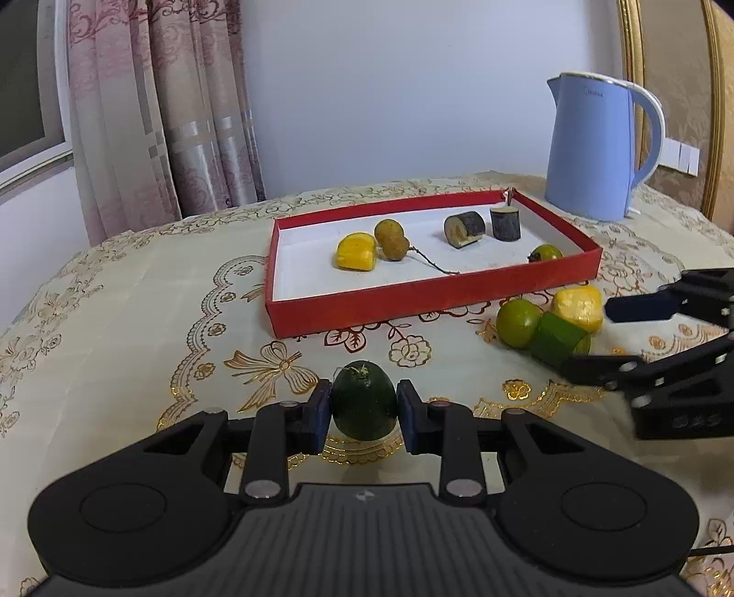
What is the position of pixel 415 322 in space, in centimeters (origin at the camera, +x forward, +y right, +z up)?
(26.7, 4.0, -1.3)

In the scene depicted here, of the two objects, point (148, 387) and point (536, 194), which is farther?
point (536, 194)

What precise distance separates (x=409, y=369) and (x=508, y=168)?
1.088 metres

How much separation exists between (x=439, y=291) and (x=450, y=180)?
1.395 ft

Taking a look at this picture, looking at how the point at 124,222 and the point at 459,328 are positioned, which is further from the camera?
the point at 124,222

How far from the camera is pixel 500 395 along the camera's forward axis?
20.0 centimetres

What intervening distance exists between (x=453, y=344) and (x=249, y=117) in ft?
3.985

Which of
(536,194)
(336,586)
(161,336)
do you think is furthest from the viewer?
(536,194)

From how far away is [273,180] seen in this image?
4.095 feet

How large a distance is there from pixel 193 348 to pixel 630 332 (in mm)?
371

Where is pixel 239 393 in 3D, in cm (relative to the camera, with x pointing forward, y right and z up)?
(21.7, -8.5, -6.0)

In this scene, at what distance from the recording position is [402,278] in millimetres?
317

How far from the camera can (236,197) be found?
102.2 centimetres

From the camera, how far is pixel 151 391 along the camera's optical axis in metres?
0.220

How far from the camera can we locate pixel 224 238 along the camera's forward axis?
1.457 ft

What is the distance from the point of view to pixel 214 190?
32.83 inches

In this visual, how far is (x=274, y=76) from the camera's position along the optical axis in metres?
1.019

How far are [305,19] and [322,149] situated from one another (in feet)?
1.679

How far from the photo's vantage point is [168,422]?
0.198 m

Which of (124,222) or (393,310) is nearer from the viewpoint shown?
(393,310)

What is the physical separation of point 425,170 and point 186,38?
2.919 feet

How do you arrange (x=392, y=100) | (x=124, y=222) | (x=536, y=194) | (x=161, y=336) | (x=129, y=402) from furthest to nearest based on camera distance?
(x=392, y=100)
(x=124, y=222)
(x=536, y=194)
(x=161, y=336)
(x=129, y=402)

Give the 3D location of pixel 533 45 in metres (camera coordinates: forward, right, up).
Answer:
(0.749, 0.535, 0.819)
